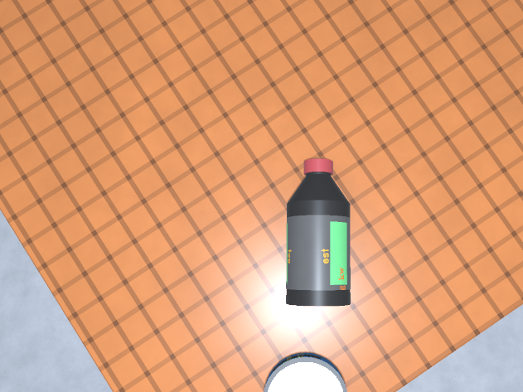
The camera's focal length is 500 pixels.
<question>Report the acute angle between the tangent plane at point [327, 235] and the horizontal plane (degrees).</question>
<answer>14</answer>
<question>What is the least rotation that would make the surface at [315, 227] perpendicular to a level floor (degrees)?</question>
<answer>83</answer>
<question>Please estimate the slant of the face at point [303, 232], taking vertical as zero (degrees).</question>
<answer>62</answer>
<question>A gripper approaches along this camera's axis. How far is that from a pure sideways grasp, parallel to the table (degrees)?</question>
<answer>81</answer>
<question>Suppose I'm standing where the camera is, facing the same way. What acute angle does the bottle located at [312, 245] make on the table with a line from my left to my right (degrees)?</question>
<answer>89</answer>
